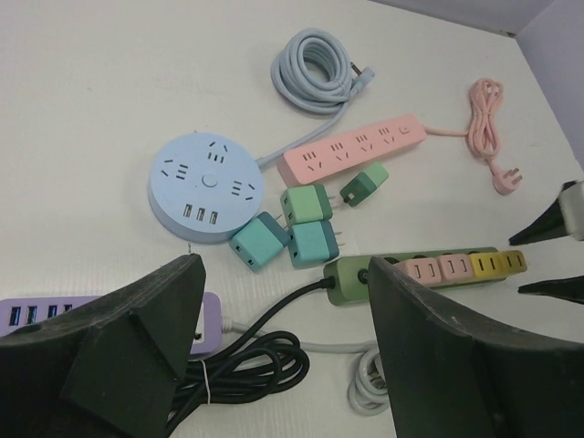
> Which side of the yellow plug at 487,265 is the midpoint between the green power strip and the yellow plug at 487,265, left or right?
left
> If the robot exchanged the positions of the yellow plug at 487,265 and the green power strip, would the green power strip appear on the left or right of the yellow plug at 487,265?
right
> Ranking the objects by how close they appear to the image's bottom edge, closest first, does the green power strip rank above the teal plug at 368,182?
yes
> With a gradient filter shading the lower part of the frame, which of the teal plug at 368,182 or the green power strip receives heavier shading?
the green power strip
